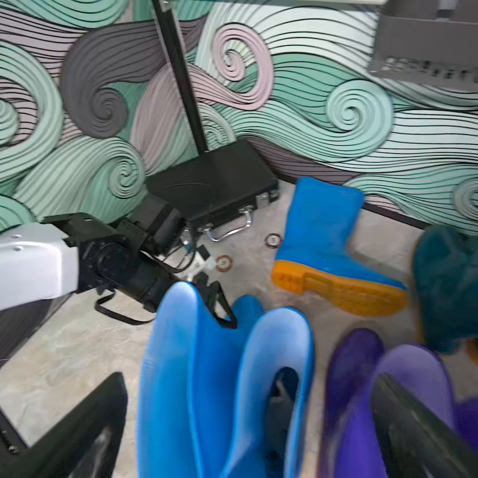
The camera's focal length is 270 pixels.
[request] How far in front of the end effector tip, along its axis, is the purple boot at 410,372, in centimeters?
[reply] 7.7 centimeters
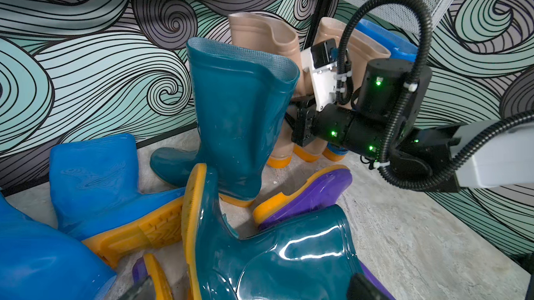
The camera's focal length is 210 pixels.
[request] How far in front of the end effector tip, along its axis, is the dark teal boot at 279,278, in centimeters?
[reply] 13.5 centimeters
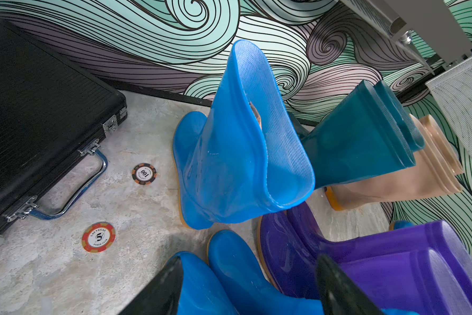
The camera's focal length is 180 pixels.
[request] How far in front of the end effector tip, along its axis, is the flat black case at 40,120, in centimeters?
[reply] 18.4 centimeters
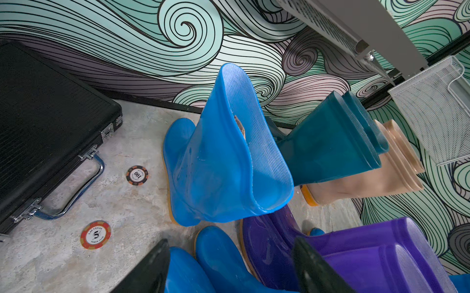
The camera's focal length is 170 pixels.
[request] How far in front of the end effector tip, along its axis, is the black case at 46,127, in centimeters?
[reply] 18.3 centimeters
